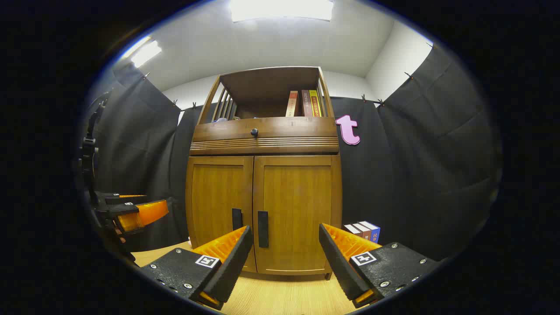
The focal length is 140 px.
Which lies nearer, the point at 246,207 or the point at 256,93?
the point at 246,207

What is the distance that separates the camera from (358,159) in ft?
3.042

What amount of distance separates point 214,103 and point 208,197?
3.566 ft

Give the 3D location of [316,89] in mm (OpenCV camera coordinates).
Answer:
(216, -490, 717)

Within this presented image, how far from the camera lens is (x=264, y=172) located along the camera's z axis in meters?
0.458

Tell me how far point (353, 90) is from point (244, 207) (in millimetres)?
2114

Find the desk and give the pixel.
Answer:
[280, 297]

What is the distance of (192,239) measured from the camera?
1.337ft

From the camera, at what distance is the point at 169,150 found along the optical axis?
973mm

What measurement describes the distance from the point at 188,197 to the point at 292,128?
502 millimetres

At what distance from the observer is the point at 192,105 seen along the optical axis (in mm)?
1173

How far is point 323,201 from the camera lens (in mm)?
411

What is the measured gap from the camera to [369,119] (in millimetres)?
991

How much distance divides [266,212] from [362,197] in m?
0.793

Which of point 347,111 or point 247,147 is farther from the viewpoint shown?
point 347,111

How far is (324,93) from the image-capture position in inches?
21.35

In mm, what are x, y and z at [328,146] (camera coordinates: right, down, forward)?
(163, -57, 456)

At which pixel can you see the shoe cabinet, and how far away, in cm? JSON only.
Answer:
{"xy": [264, 192], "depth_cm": 44.0}

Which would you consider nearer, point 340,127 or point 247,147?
point 247,147
